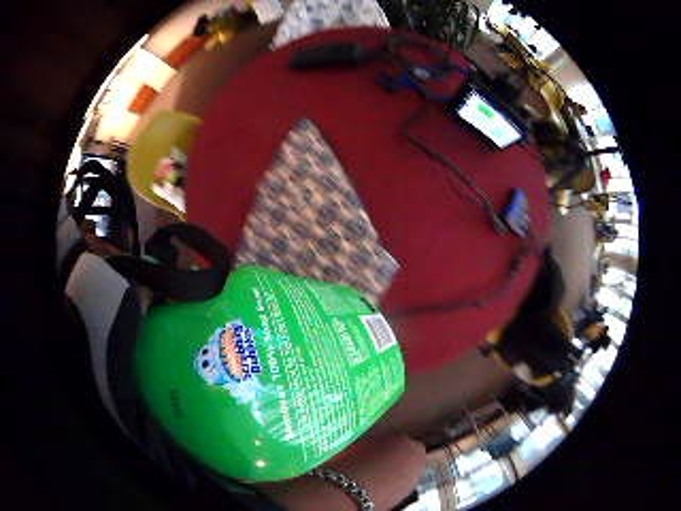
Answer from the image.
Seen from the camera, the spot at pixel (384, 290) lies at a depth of 23.5 cm.
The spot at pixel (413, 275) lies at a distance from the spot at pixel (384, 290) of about 5.7 cm.
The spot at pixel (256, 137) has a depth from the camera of 24.4 cm.
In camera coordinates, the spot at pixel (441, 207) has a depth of 23.5 cm.
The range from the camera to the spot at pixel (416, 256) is 24.4 cm.
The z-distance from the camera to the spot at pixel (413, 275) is 24.6 cm.
